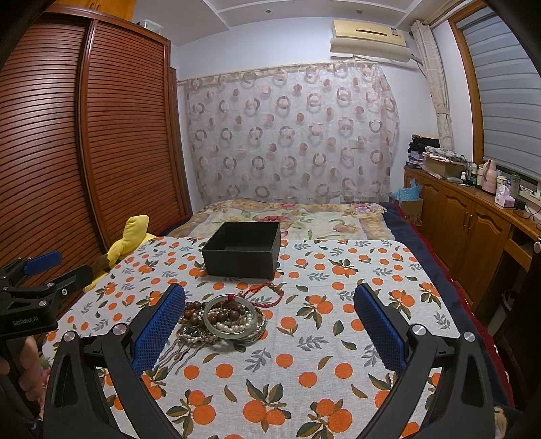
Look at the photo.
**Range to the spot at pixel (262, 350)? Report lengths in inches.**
Roughly 8.9 in.

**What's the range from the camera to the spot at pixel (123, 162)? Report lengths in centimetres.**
Roughly 84.4 cm.

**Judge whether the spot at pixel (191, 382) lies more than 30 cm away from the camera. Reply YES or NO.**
NO.

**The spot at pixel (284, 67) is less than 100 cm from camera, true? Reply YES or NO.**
NO.

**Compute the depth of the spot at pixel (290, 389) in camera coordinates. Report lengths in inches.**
Roughly 6.8 in.

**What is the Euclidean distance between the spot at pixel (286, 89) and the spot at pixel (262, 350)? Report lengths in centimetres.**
Roughly 222.3 cm.

